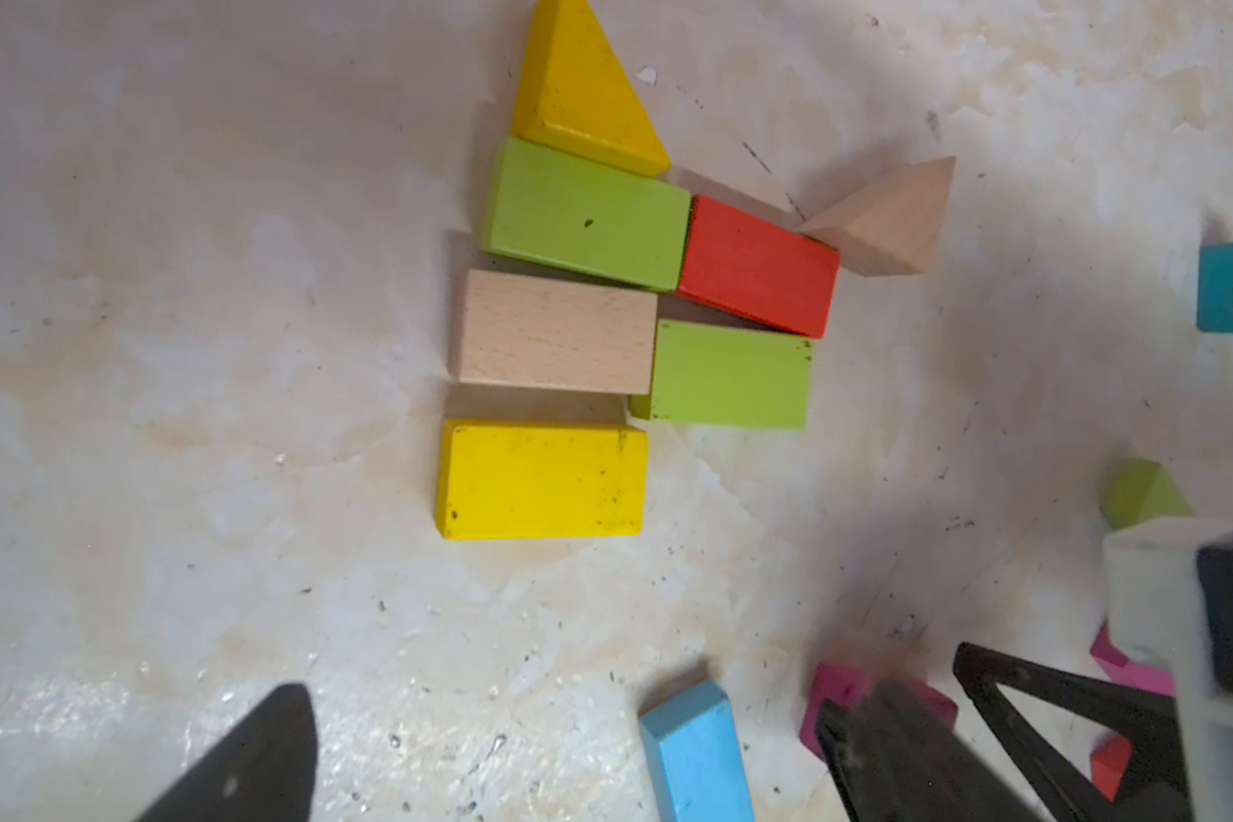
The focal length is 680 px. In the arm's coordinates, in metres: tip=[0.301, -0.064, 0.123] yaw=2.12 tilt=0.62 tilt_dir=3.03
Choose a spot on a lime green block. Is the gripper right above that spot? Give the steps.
Lime green block: at (586, 217)
Spot straight below the gripper: (432, 534)
Error right in the picture ~ 0.043 m
Error up in the picture ~ 0.083 m
Picture right, in the arm's axes = (cos(yaw), sin(yaw)) = (cos(2.12), sin(2.12)) = (-0.522, 0.853)
Picture up, in the arm's axes = (-sin(yaw), cos(yaw)) = (-0.853, -0.522)
Move = error right * picture right + error up * picture up = 0.043 * (-0.522, 0.853) + 0.083 * (-0.853, -0.522) = (-0.093, -0.007) m
Target = tip + move = (0.301, -0.064) + (-0.093, -0.007) = (0.208, -0.071) m
Length of the move = sqrt((-0.093)**2 + (-0.007)**2) = 0.093 m
Lined up (within 0.02 m)? 0.093 >= 0.02, so no
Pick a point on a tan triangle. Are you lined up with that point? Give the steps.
Tan triangle: at (891, 222)
Spot straight below the gripper: (432, 534)
Error right in the picture ~ 0.144 m
Error up in the picture ~ 0.086 m
Picture right, in the arm's axes = (cos(yaw), sin(yaw)) = (cos(2.12), sin(2.12)) = (-0.522, 0.853)
Picture up, in the arm's axes = (-sin(yaw), cos(yaw)) = (-0.853, -0.522)
Move = error right * picture right + error up * picture up = 0.144 * (-0.522, 0.853) + 0.086 * (-0.853, -0.522) = (-0.149, 0.078) m
Target = tip + move = (0.301, -0.064) + (-0.149, 0.078) = (0.152, 0.014) m
Length of the move = sqrt((-0.149)**2 + 0.078**2) = 0.168 m
Lined up (within 0.02 m)? 0.168 >= 0.02, so no
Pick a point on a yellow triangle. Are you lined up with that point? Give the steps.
Yellow triangle: at (586, 75)
Spot straight below the gripper: (432, 534)
Error right in the picture ~ 0.035 m
Error up in the picture ~ 0.115 m
Picture right, in the arm's axes = (cos(yaw), sin(yaw)) = (cos(2.12), sin(2.12)) = (-0.522, 0.853)
Picture up, in the arm's axes = (-sin(yaw), cos(yaw)) = (-0.853, -0.522)
Move = error right * picture right + error up * picture up = 0.035 * (-0.522, 0.853) + 0.115 * (-0.853, -0.522) = (-0.116, -0.030) m
Target = tip + move = (0.301, -0.064) + (-0.116, -0.030) = (0.185, -0.094) m
Length of the move = sqrt((-0.116)**2 + (-0.030)**2) = 0.120 m
Lined up (within 0.02 m)? 0.120 >= 0.02, so no
